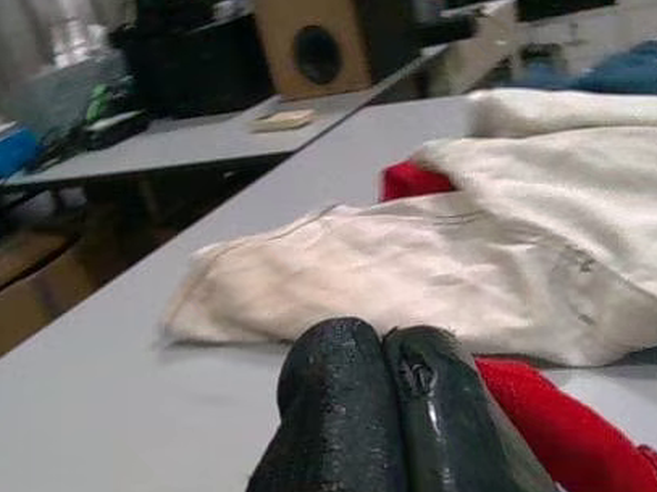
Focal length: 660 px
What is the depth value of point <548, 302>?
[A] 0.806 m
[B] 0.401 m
[B]
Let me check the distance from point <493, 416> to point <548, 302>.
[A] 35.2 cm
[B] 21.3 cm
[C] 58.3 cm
[A]
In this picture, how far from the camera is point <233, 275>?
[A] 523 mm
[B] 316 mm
[A]
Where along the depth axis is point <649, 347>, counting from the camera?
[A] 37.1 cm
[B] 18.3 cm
[A]
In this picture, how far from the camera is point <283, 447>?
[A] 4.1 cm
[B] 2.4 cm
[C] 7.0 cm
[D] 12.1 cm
[C]
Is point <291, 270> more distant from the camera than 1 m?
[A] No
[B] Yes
[A]
